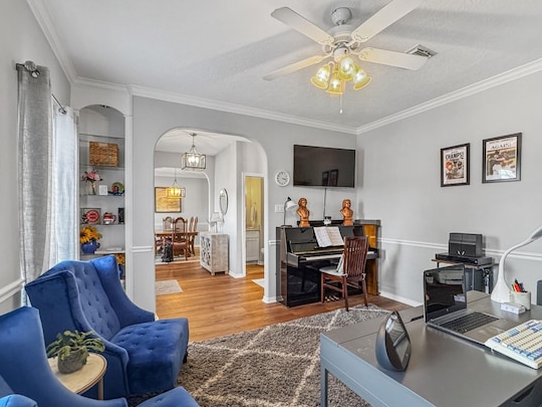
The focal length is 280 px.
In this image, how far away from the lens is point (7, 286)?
1.52 meters

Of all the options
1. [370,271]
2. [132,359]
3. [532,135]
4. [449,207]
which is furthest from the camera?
[370,271]

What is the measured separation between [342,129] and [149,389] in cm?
423

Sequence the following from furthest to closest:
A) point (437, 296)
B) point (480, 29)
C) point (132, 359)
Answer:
point (480, 29), point (132, 359), point (437, 296)

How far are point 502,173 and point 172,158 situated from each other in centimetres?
638

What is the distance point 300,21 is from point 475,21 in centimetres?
143

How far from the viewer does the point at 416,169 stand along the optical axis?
12.7 ft

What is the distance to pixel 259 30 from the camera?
2.22 meters

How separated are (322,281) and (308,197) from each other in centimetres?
130

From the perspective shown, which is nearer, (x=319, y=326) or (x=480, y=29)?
(x=480, y=29)

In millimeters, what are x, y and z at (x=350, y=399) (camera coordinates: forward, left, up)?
(1918, -553, -1358)

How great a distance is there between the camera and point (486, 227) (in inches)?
121

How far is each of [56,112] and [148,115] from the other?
1.01 m

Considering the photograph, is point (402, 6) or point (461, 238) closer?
point (402, 6)

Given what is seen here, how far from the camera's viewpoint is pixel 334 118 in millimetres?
4313

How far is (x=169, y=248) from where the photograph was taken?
726cm

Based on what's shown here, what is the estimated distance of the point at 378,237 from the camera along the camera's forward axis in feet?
14.4

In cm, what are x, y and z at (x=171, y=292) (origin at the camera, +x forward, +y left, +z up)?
(454, 160, -144)

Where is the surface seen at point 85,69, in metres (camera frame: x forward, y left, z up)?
(2.90, 1.85, 1.33)

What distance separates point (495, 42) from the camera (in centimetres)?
237

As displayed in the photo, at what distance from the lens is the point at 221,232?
259 inches

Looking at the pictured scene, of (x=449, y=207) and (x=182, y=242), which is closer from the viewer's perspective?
(x=449, y=207)

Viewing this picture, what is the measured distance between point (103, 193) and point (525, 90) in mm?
4523
